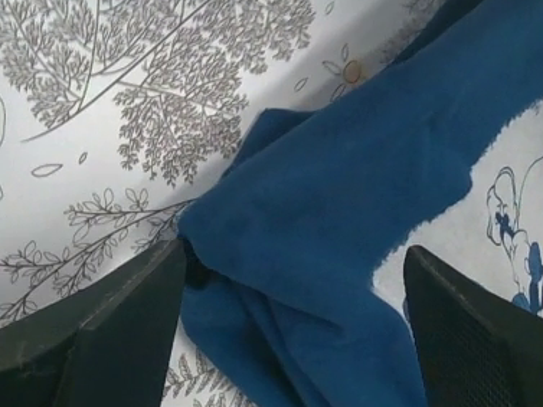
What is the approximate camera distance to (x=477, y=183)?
0.26 meters

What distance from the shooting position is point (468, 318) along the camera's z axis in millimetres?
93

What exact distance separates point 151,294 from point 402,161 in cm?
11.9

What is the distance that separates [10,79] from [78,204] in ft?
0.14

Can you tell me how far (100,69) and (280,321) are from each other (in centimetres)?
10.2

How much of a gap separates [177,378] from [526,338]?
15.9 cm

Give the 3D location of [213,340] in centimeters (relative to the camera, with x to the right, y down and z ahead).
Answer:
(-2.1, 5.0, 21.1)

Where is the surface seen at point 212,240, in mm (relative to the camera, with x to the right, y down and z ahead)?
(-18, 11, 176)

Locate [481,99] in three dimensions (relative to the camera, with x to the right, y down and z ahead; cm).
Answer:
(9.0, -4.4, 23.5)

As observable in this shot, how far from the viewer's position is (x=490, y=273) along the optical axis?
26.4 centimetres

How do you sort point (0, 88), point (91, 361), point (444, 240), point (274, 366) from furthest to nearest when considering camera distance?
point (444, 240)
point (274, 366)
point (0, 88)
point (91, 361)

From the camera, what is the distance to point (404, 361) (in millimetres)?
212

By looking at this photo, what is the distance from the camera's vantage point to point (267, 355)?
0.22 metres

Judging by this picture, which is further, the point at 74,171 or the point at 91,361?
the point at 74,171

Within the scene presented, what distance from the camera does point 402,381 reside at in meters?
0.21

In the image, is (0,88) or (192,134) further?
(192,134)

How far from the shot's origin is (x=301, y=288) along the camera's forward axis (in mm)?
186

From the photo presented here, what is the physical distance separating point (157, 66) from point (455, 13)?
0.485 ft

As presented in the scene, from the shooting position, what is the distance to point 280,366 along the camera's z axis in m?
0.22

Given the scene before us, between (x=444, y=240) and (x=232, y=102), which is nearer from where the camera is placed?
(x=232, y=102)

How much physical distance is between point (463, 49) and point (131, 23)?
0.12m

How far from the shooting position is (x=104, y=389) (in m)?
0.10

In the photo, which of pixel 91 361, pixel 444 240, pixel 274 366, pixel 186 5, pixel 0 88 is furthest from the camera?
pixel 444 240
